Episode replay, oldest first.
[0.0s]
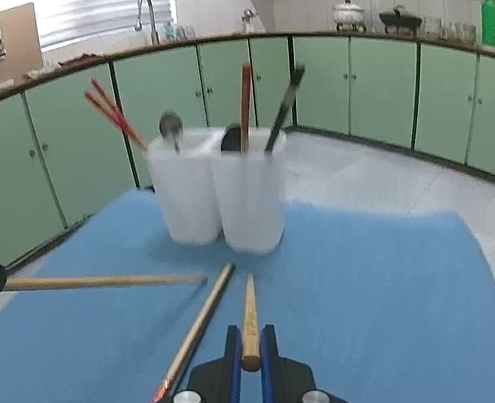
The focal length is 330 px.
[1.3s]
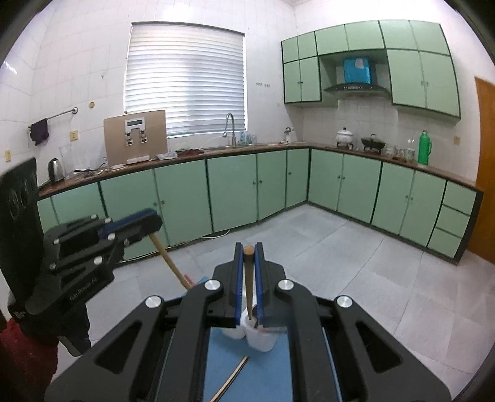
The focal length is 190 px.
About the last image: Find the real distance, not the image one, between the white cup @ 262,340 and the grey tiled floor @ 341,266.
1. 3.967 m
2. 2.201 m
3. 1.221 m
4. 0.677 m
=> 3. 1.221 m
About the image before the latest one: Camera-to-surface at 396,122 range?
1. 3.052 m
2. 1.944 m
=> 2. 1.944 m
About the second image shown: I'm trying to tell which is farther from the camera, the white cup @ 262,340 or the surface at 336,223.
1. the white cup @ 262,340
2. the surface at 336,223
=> 2. the surface at 336,223
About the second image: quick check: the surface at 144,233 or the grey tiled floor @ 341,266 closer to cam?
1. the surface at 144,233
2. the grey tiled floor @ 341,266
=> 1. the surface at 144,233
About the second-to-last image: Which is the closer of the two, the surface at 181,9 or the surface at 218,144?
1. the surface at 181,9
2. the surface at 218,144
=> 2. the surface at 218,144
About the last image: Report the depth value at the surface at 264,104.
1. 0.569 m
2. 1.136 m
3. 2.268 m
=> 3. 2.268 m
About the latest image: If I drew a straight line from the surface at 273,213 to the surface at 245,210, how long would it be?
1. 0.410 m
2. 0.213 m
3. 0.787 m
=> 1. 0.410 m
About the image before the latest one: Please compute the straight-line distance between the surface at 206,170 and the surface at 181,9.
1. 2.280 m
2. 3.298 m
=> 1. 2.280 m
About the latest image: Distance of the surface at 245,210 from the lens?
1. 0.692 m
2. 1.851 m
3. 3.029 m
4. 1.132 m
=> 2. 1.851 m
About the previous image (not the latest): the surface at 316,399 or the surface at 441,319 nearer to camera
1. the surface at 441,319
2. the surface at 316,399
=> 2. the surface at 316,399
